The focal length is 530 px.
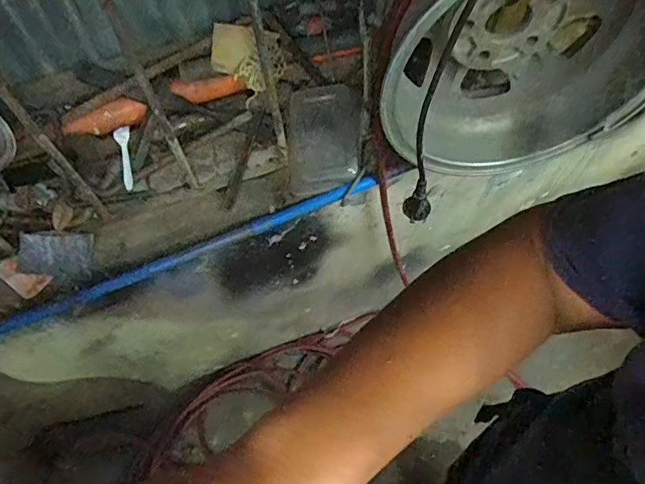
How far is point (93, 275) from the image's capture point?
830mm

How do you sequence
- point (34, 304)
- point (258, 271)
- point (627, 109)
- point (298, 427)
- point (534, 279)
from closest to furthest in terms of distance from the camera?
point (298, 427) < point (534, 279) < point (627, 109) < point (34, 304) < point (258, 271)

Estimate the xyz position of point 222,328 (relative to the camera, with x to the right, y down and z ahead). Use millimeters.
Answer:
(-241, 208, 1265)

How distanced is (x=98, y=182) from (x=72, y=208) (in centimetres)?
5.8

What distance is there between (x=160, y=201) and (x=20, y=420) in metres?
0.774

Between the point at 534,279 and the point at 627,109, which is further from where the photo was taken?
the point at 627,109

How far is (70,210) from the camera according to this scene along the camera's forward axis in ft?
2.746

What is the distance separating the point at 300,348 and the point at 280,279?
416 millimetres

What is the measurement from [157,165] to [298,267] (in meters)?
0.367

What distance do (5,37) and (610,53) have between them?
0.905 meters

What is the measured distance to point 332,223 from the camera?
0.995 m

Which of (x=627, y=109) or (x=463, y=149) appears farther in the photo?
(x=463, y=149)

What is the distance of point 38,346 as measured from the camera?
3.165ft

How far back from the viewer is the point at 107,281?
84.8cm

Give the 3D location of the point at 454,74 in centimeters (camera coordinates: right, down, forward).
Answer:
(20.6, -26.1, 82.0)

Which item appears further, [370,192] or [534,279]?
[370,192]

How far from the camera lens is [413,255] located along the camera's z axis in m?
1.309

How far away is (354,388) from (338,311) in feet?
3.858

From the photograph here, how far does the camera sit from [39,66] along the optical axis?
0.835 m

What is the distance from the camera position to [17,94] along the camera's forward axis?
0.821 m

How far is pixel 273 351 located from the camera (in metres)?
1.453

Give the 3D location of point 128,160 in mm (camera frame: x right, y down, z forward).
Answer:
(-317, -133, 861)

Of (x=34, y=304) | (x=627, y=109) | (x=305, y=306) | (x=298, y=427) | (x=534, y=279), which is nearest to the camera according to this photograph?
(x=298, y=427)
